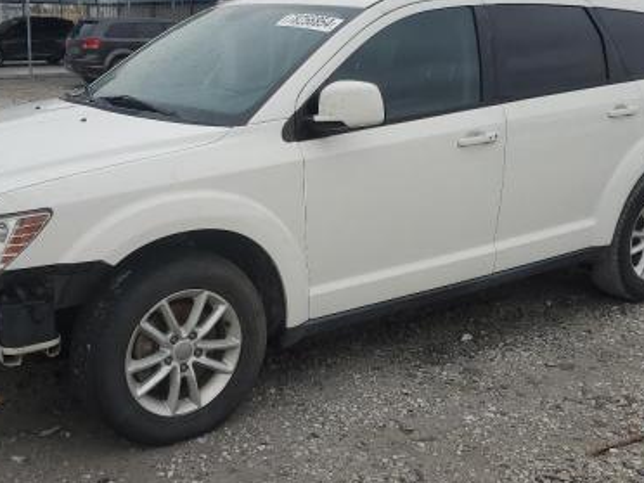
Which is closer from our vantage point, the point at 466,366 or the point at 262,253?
the point at 262,253

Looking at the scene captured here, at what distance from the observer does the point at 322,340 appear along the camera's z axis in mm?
4721

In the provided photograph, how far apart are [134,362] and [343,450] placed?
0.91 metres

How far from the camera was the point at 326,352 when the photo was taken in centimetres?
456

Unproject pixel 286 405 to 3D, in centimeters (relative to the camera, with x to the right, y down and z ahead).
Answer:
(-16, 73, 396)

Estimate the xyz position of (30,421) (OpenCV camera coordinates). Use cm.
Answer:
(-123, 76, 373)

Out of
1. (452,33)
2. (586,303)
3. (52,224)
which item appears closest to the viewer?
(52,224)

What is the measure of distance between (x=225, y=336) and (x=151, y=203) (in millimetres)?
679

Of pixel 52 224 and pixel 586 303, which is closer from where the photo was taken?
pixel 52 224

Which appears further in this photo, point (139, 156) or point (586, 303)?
point (586, 303)

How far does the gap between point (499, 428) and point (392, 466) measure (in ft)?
1.94

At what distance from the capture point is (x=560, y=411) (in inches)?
158

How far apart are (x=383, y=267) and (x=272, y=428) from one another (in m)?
0.88

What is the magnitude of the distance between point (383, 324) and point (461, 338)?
43cm

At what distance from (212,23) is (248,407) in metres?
2.01

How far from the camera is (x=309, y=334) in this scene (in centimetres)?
393

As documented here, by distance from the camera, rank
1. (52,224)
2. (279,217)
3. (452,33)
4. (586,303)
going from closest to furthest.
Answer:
(52,224)
(279,217)
(452,33)
(586,303)

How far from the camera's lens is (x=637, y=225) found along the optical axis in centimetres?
527

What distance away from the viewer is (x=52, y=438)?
360 centimetres

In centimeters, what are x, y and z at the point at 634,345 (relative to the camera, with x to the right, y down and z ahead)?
(164, 55, 479)

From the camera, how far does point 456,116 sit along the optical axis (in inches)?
166

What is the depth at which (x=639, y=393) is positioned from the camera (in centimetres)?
420

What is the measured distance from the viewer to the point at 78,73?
70.2ft
